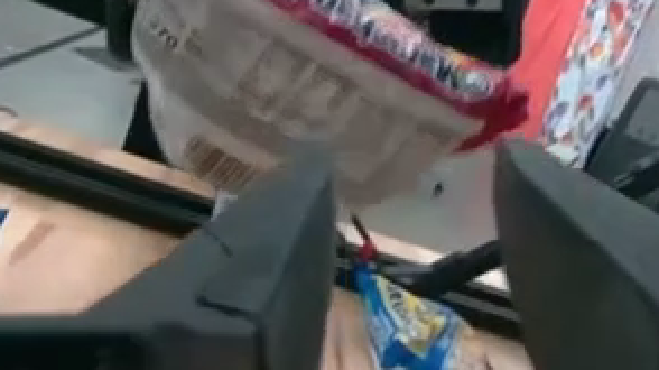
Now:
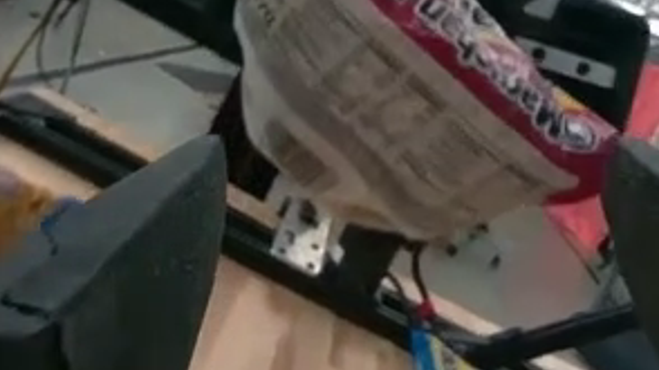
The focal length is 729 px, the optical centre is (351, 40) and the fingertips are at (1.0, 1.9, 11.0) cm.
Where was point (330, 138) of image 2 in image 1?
[255, 140]
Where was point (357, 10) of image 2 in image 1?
[258, 14]
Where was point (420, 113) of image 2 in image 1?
[333, 96]
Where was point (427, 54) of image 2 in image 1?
[330, 40]
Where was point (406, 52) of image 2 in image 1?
[311, 43]
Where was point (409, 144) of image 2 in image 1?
[329, 127]
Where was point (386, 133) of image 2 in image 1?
[307, 121]
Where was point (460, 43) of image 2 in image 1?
[357, 26]
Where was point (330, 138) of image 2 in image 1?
[255, 140]
